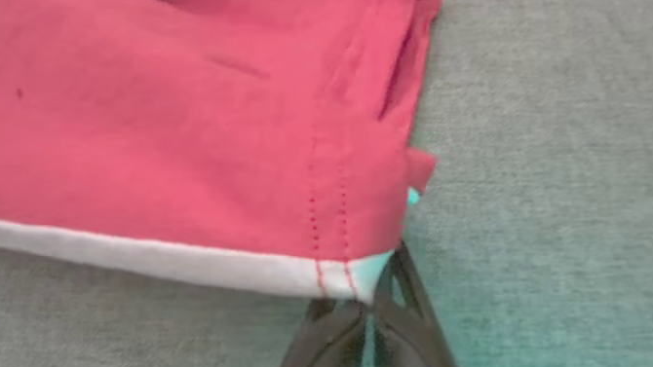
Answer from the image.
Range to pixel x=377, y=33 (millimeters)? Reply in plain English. From the viewpoint of this photo, pixel x=377, y=33 is 145 millimeters away.
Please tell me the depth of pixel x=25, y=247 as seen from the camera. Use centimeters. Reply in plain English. Along the camera's viewing axis, pixel x=25, y=247 is 11 centimeters out.
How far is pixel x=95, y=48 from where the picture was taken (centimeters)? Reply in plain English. Along the camera's viewing axis, pixel x=95, y=48 is 13 centimeters out.
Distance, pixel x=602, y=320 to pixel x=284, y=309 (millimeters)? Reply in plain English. distance from pixel x=602, y=320 to pixel x=284, y=309 is roughly 74 millimeters
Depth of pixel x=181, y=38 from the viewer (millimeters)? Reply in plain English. Pixel x=181, y=38 lies at roughly 135 millimeters from the camera.
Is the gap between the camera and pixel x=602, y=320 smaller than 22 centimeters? Yes
